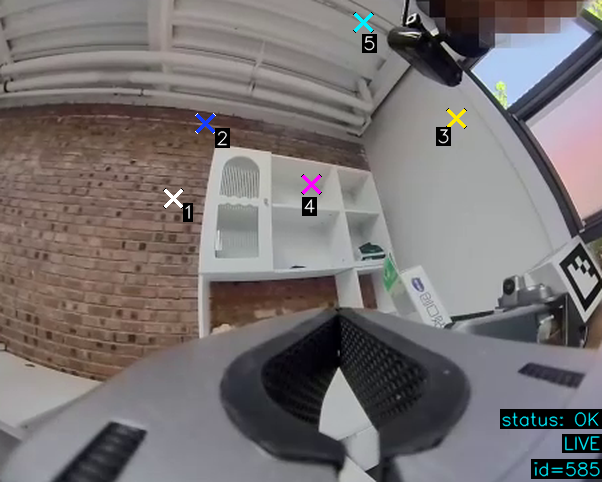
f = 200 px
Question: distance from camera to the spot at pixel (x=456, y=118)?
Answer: 89 centimeters

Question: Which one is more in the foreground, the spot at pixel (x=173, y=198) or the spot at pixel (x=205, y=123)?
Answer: the spot at pixel (x=173, y=198)

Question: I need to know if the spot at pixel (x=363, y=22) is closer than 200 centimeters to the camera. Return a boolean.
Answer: true

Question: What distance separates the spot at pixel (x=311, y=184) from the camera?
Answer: 138 centimeters

